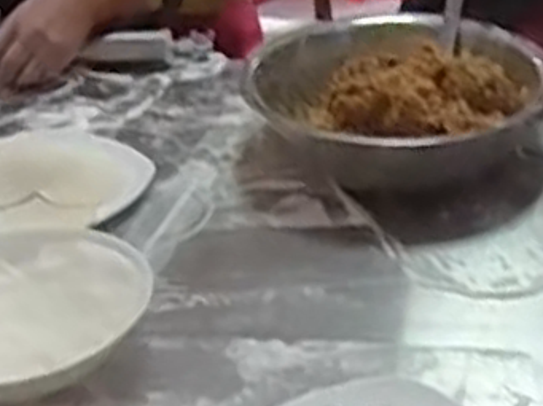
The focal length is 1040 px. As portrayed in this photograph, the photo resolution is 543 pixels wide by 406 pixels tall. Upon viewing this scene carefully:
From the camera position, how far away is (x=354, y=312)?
758 mm

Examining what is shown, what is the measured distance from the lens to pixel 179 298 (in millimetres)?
787

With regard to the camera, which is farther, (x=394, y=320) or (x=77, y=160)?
(x=77, y=160)

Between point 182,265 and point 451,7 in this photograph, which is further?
point 451,7

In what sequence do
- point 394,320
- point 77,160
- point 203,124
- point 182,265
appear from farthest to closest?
point 203,124, point 77,160, point 182,265, point 394,320

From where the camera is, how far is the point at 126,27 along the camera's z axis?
3.820 ft

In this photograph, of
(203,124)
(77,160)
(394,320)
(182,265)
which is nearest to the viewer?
(394,320)

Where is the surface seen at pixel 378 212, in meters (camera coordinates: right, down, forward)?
(0.089, 0.008, 0.868)

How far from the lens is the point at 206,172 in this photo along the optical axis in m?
0.95

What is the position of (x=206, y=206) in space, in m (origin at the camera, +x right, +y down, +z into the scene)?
(-0.055, 0.003, 0.901)

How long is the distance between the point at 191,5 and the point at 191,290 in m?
0.47

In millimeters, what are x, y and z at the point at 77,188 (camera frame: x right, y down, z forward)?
(-162, -12, 904)

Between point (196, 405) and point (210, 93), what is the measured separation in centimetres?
48.2

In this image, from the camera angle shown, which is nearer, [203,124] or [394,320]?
[394,320]

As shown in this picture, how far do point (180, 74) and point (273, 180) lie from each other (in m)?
0.26

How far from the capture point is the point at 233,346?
2.394 ft

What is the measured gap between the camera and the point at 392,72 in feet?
2.94

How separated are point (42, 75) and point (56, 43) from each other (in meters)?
0.04

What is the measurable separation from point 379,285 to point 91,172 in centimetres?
28.9

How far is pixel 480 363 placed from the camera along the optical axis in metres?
0.69

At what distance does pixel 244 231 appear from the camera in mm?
867

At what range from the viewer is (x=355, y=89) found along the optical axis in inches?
34.59

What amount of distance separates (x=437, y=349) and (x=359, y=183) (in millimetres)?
214
